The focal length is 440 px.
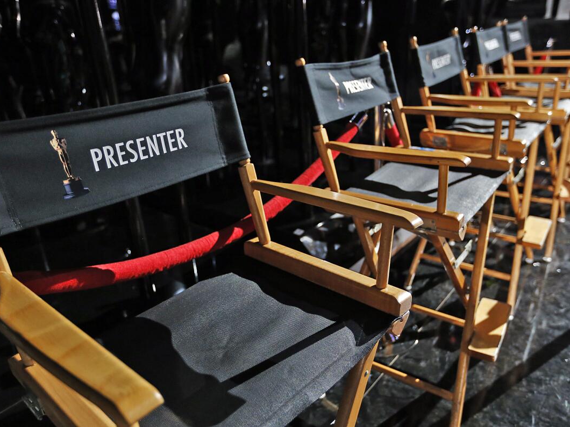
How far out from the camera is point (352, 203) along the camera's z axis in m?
0.85

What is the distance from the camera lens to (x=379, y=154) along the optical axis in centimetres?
118

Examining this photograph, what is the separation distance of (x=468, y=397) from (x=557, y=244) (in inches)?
52.2

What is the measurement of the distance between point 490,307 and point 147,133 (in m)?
1.27

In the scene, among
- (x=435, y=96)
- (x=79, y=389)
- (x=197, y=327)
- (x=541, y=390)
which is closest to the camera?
(x=79, y=389)

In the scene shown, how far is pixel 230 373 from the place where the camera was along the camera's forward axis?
0.75 metres

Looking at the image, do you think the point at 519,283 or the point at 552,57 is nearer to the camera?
the point at 519,283

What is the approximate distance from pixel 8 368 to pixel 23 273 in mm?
779

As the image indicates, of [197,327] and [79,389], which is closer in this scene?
[79,389]

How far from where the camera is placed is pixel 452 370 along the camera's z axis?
1534 mm

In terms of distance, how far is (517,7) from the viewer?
3.56m

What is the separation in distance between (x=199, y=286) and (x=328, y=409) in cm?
71

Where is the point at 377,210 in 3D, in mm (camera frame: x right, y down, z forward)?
(172, -5, 811)

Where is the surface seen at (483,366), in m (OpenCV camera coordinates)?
(0.72, 0.55, 1.55)

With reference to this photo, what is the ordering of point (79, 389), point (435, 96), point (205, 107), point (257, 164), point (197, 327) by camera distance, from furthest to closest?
point (257, 164) > point (435, 96) > point (205, 107) > point (197, 327) > point (79, 389)

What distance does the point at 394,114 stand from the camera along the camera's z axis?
163 centimetres

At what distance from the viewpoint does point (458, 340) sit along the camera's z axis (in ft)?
5.50

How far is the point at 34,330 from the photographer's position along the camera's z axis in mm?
584

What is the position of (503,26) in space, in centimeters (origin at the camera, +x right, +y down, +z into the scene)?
(122, -104, 240)

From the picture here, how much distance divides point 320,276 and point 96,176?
1.67 feet

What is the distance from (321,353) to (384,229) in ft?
0.83

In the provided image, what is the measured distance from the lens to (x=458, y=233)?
1068mm
